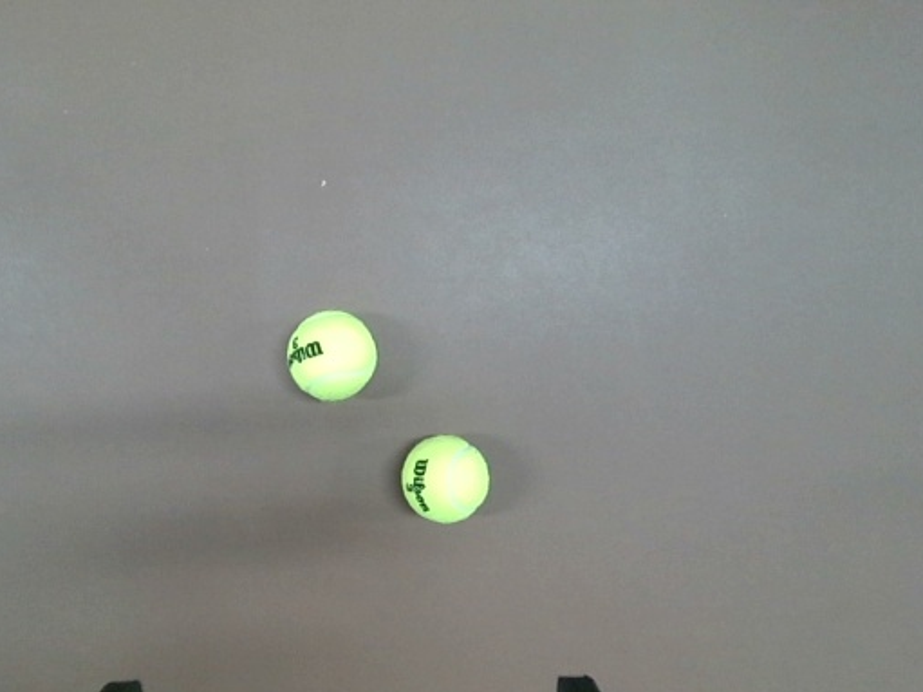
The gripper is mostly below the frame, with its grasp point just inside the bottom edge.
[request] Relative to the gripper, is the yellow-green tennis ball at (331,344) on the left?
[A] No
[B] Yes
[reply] [B] Yes
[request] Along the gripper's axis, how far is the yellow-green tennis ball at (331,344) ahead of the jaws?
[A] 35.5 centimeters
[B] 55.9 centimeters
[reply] [A] 35.5 centimeters
